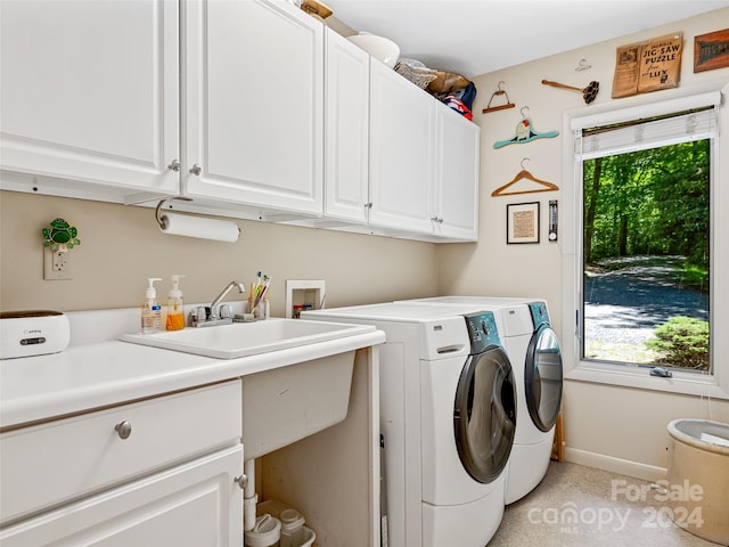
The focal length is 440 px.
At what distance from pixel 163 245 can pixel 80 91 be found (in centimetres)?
61

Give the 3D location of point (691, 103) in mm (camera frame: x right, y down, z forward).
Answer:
(1751, -911, 2363)

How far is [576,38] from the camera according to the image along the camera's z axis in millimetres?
2566

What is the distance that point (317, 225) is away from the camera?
2.16m

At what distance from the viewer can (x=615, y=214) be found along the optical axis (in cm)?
269

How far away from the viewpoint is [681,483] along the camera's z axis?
205cm

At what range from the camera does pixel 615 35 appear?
254cm

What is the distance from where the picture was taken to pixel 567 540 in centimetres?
192

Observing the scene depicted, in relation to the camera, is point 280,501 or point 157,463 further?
point 280,501

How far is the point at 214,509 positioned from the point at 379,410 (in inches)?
30.0

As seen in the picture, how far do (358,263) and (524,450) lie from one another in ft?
4.22

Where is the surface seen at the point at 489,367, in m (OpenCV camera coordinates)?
(0.52, 0.39, 1.84)

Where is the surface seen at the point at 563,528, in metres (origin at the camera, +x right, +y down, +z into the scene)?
(0.91, 1.16, 2.02)

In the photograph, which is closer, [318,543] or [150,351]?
[150,351]

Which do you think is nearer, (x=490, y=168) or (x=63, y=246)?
(x=63, y=246)

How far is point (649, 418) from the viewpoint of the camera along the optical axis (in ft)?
8.16

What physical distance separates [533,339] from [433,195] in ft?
3.10

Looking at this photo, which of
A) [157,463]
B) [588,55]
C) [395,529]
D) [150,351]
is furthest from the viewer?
[588,55]

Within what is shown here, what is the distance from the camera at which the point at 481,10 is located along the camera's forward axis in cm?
227

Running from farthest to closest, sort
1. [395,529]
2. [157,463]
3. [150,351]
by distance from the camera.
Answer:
[395,529]
[150,351]
[157,463]

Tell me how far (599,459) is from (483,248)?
57.8 inches

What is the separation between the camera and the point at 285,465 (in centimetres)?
183

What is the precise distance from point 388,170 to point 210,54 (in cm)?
102
